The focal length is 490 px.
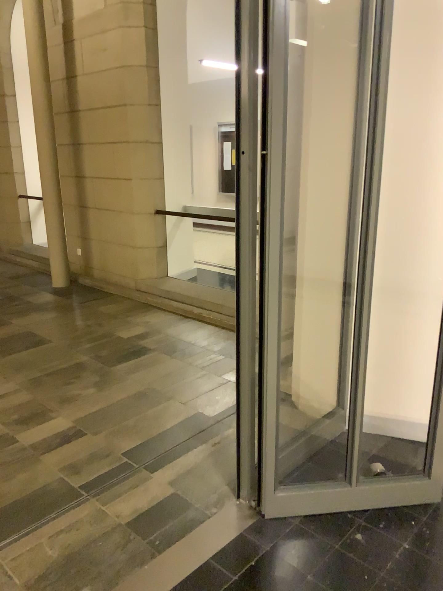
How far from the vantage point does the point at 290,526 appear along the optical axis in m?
2.11

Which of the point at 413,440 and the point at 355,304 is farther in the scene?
the point at 413,440

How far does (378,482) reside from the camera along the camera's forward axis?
2221 millimetres

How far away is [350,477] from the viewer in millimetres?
2195

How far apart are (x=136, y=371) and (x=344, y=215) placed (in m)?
2.29

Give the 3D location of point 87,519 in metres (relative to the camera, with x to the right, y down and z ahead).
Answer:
(-0.59, 1.02, 2.16)

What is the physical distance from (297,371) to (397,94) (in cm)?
123

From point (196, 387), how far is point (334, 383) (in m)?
1.50

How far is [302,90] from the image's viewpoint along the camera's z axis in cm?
267

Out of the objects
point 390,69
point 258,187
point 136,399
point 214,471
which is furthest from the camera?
point 136,399

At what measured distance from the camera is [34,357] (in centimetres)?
392

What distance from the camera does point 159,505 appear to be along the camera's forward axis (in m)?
2.24

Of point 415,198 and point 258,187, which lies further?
point 415,198

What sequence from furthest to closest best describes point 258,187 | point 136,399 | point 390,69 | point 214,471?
point 136,399 → point 214,471 → point 390,69 → point 258,187

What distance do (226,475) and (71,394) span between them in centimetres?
136

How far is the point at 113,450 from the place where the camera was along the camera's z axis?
2670mm

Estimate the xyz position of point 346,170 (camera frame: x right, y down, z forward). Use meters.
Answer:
(0.46, -0.43, 1.80)

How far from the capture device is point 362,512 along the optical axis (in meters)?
2.19

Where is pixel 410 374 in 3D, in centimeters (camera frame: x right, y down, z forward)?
(90, 40, 232)

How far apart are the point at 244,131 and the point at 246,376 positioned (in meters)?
0.97

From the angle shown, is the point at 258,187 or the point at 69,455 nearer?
the point at 258,187

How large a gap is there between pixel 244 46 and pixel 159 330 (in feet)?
10.1

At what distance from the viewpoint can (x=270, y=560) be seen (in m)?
1.93
